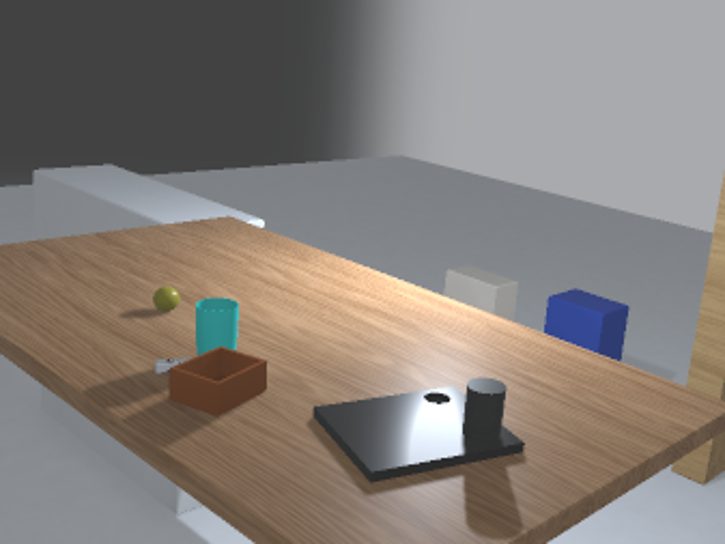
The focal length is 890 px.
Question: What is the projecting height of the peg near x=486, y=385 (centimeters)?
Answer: 6.2 cm

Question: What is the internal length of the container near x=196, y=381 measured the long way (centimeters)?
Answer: 8.3 cm

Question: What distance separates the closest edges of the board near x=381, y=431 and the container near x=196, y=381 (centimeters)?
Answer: 8.9 cm

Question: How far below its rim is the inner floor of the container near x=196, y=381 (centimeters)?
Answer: 3.8 cm

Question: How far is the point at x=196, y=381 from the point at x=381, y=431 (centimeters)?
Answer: 23.4 cm

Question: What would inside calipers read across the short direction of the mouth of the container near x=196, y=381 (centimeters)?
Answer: 6.7 cm

